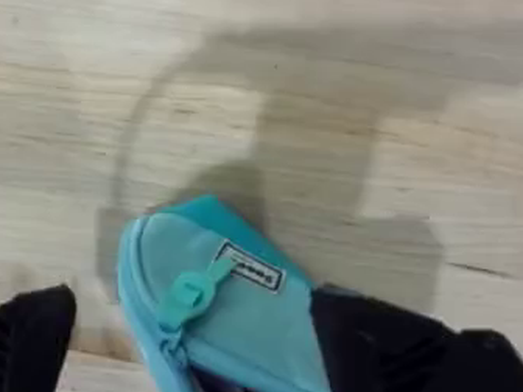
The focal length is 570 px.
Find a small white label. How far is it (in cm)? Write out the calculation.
Location: (254, 269)
Endpoints: (218, 250), (281, 284)
Size in pixels = √((281 - 218)² + (284 - 250)²) = 72 px
Physical size ≈ 3.4 cm
Distance = focal length · physical size / size in pixels = 570 · 3.4 / 72 = 26.9 cm
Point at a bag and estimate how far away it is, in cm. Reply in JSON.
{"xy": [214, 290], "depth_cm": 23.9}
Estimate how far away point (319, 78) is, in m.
0.287
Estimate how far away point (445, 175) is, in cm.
28.9
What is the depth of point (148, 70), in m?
0.298
